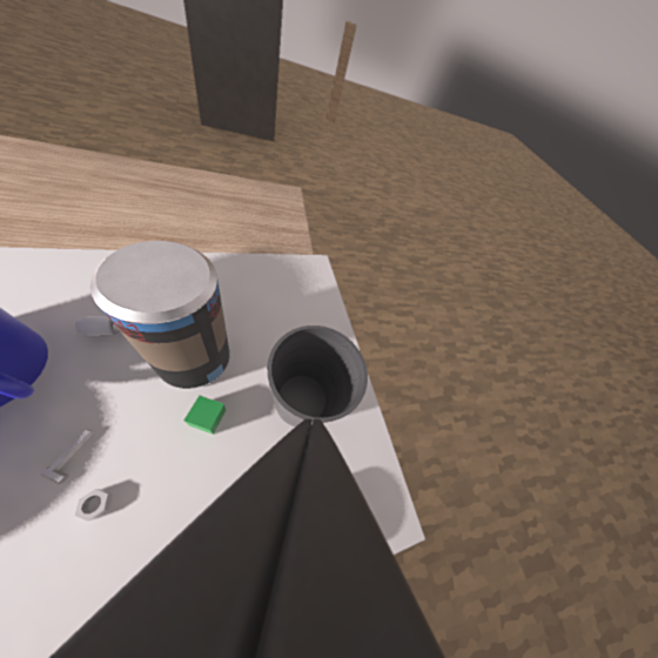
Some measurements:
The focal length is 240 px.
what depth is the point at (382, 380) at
Roughly 1006 mm

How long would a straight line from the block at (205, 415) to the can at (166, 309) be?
Roughly 106 mm

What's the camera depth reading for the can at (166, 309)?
Roughly 137 mm

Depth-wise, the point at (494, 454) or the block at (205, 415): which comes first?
The block at (205, 415)

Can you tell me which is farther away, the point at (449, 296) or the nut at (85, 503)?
The point at (449, 296)

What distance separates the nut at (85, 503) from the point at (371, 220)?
Roughly 1748 mm

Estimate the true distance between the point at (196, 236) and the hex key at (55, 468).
Roughly 279 mm

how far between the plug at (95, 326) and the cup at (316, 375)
Roughly 210 mm

